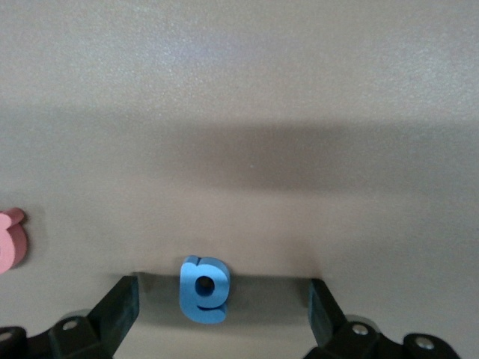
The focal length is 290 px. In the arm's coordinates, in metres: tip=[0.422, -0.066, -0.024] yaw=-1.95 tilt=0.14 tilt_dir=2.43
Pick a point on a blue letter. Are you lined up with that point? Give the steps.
Blue letter: at (202, 302)
Spot straight below the gripper: (223, 292)
Gap right in the image ≈ -0.008 m
Gap up in the image ≈ 0.009 m (as if seen from straight overhead; perspective puts the point's pixel below the landing spot)
Image right, in the arm's axes = (cos(yaw), sin(yaw)) = (cos(-1.95), sin(-1.95)) = (-0.370, -0.929)
Image up, in the arm's axes = (-sin(yaw), cos(yaw)) = (0.929, -0.370)
Move = gap right · image right + gap up · image up = -0.008 · (-0.370, -0.929) + 0.009 · (0.929, -0.370) = (0.011, 0.004) m
Target = tip + move = (0.422, -0.066) + (0.011, 0.004) = (0.433, -0.062) m
Length of the move = √(0.011² + 0.004²) = 0.012 m
Lined up (within 0.02 m)? 0.012 < 0.02, so yes
